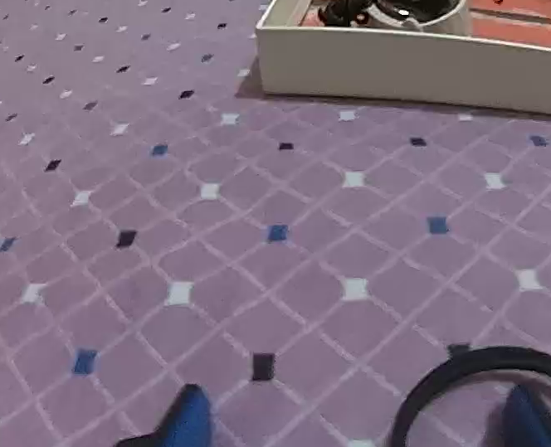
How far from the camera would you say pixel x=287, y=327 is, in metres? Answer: Looks like 0.140m.
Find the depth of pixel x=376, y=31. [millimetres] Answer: That's 205mm.
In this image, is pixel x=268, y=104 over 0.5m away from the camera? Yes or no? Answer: no
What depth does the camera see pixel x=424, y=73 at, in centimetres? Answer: Pixel x=424, y=73 sits about 21.2cm away.
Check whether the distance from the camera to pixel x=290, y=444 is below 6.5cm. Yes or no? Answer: no
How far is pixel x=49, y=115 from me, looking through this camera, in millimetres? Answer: Estimated at 255mm.
